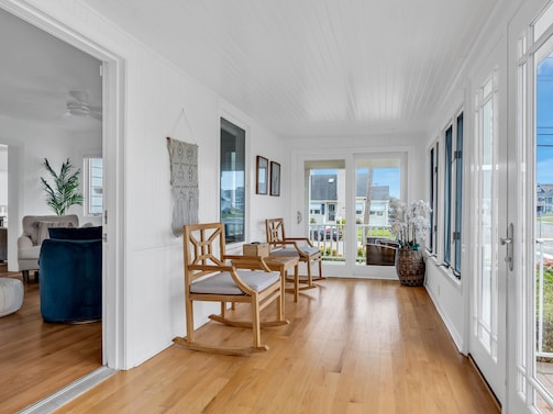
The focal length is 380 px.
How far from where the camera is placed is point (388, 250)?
5.93m

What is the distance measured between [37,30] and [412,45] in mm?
2654

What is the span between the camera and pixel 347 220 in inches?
238

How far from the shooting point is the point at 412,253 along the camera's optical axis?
5220 millimetres

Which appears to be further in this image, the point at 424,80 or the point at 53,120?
the point at 53,120

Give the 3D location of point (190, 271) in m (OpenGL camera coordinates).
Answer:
(-0.68, -0.52, -3.05)

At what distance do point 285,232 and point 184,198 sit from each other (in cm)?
312

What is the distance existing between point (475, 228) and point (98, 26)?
279 centimetres

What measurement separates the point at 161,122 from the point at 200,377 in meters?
1.86

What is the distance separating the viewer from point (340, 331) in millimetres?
3353

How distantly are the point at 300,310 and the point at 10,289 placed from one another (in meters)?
2.88

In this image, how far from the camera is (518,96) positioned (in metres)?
1.80

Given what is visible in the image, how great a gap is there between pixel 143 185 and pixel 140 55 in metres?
0.90

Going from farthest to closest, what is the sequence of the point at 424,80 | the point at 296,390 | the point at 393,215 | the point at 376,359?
the point at 393,215
the point at 424,80
the point at 376,359
the point at 296,390

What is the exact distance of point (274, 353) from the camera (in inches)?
112

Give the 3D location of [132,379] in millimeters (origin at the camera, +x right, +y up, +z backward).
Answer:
(-906, -1088, -2423)

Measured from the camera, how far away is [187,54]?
288 cm

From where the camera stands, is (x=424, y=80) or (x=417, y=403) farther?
(x=424, y=80)

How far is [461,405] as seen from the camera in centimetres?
206

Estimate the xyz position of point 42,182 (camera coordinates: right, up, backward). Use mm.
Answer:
(-3853, 394, -6430)

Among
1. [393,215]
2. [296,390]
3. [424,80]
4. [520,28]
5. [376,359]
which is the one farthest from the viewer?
[393,215]

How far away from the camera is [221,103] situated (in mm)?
3980

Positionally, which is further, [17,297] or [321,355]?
[17,297]
